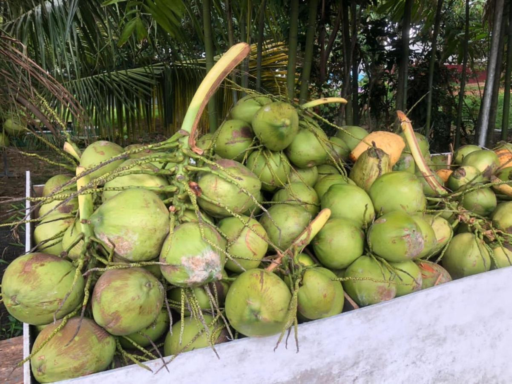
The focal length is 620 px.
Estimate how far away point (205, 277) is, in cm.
179.6
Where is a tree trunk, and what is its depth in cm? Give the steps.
Location: (496, 88)
Opposite edges: (488, 147), (504, 15)
Size in the image = √((504 - 488)² + (147 - 15)²) = 133 px
True size ≈ 84.1 cm
Depth = focal length · true size / size in the image = 620 · 84.1 / 133 = 392.0 cm
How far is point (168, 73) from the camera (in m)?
4.96
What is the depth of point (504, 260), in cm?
228.1
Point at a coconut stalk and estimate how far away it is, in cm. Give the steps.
Location: (418, 155)
Opposite edges: (397, 111), (439, 195)
Size in the image = √((439 - 397)² + (195 - 111)²) = 94 px
True size ≈ 38.0 cm
Depth = focal length · true size / size in the image = 620 · 38.0 / 94 = 250.6 cm
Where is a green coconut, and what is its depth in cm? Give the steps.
Location: (72, 350)
Opposite edges: (30, 364), (114, 338)
Size in the image = √((114 - 30)² + (364 - 338)²) = 88 px
True size ≈ 25.1 cm
Depth = focal length · true size / size in the image = 620 · 25.1 / 88 = 176.8 cm
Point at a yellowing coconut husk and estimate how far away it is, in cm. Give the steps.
Location: (382, 144)
Opposite edges: (354, 148), (405, 144)
Size in the image = √((405 - 354)² + (148 - 144)²) = 51 px
True size ≈ 20.7 cm
Depth = focal length · true size / size in the image = 620 · 20.7 / 51 = 251.6 cm
